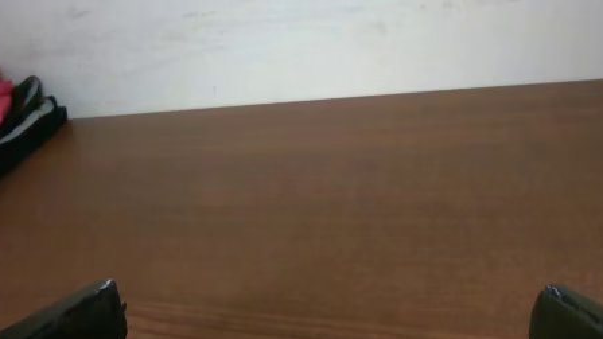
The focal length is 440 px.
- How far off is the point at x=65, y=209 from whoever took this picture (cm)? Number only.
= 51.4
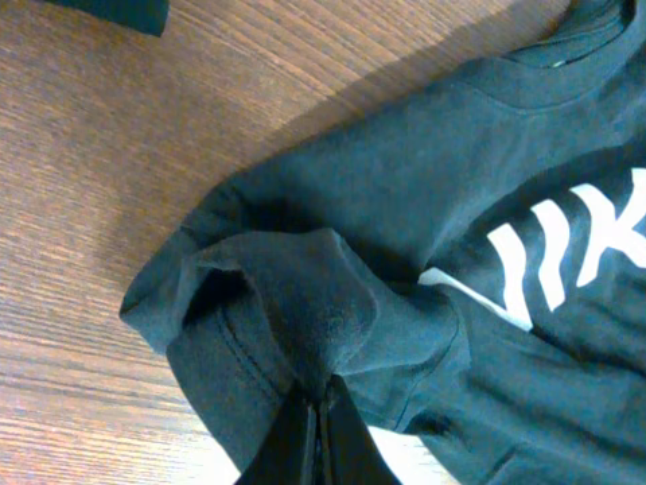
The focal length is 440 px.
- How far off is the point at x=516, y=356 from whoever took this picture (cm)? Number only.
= 25.3
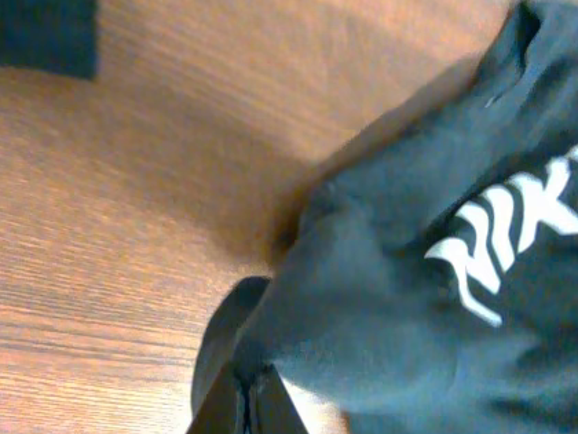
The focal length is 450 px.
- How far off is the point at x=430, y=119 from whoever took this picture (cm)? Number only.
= 35.2
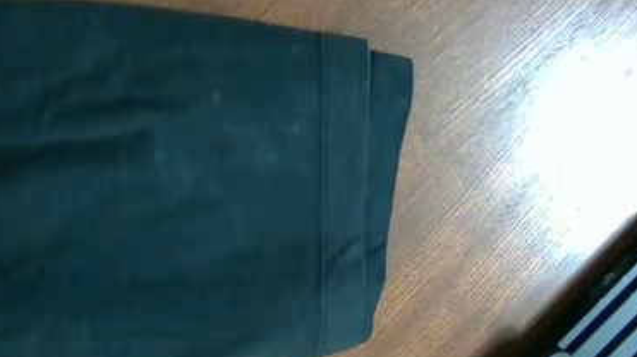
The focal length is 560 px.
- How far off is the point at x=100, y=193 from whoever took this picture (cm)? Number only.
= 29.3
